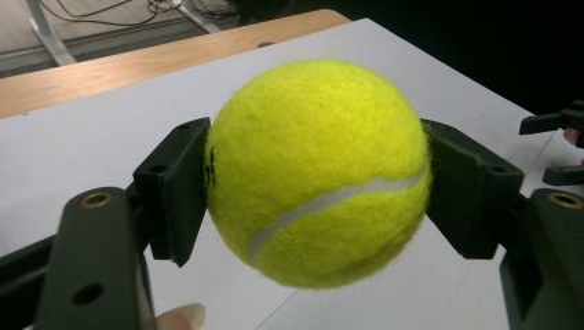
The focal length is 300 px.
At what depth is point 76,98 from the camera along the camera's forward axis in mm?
353

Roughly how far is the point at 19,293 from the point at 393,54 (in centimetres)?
58.5

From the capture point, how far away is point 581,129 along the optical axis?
356 millimetres

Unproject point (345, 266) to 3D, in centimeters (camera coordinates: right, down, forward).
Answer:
(1.2, 2.2, 6.5)

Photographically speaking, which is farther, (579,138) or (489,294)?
(579,138)

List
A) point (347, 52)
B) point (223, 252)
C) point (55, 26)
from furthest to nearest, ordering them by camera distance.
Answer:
1. point (55, 26)
2. point (347, 52)
3. point (223, 252)

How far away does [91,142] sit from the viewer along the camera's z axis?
0.289 m

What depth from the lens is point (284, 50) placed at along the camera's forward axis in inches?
18.78

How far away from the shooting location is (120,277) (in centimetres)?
5.1

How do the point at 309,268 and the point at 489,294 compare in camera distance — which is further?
the point at 489,294

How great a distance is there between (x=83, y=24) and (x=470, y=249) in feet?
6.975

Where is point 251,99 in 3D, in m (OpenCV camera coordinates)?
(-0.009, -0.014, 0.066)

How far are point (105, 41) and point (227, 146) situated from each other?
1901 mm

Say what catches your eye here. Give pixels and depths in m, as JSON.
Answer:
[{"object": "ball", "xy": [317, 171], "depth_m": 0.058}]

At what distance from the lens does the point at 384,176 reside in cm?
6.1

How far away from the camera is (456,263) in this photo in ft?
0.914

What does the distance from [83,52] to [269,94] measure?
182.5 centimetres

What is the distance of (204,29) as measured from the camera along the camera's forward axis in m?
1.821
